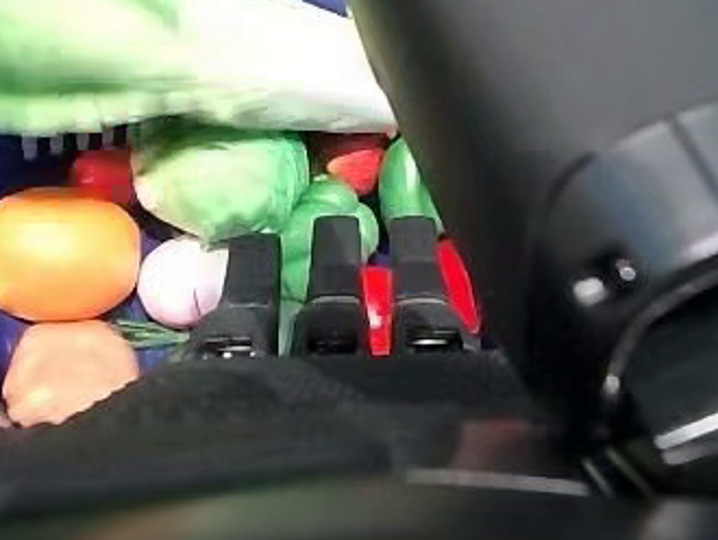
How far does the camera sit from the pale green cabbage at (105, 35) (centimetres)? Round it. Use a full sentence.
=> The pale green cabbage at (105, 35) appears at a camera distance of 26 centimetres.
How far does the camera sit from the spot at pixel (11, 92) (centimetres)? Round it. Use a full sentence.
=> The spot at pixel (11, 92) appears at a camera distance of 26 centimetres.
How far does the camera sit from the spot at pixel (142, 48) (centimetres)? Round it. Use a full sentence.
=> The spot at pixel (142, 48) appears at a camera distance of 27 centimetres.
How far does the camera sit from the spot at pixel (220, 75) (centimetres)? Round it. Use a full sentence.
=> The spot at pixel (220, 75) appears at a camera distance of 30 centimetres.
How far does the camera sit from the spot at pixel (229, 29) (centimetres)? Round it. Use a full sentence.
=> The spot at pixel (229, 29) appears at a camera distance of 30 centimetres.
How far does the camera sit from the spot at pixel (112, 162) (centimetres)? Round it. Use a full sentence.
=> The spot at pixel (112, 162) appears at a camera distance of 42 centimetres.
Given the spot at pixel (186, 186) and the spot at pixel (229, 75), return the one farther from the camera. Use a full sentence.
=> Looking at the spot at pixel (186, 186) and the spot at pixel (229, 75), the one further back is the spot at pixel (186, 186).
